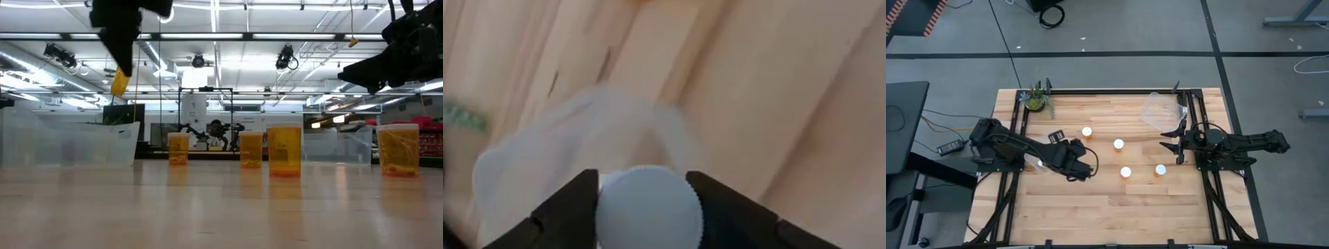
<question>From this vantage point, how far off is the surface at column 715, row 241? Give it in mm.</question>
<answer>about 84 millimetres</answer>
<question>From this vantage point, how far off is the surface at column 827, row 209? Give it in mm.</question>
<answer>about 246 millimetres</answer>
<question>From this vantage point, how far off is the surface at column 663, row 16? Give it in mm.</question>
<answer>about 274 millimetres</answer>
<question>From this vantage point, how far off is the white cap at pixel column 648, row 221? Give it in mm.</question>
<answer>about 93 millimetres</answer>
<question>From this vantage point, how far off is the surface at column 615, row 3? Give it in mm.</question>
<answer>about 288 millimetres</answer>
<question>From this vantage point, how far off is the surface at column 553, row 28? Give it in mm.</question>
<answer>about 311 millimetres</answer>
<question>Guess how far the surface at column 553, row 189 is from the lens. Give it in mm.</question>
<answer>about 324 millimetres</answer>
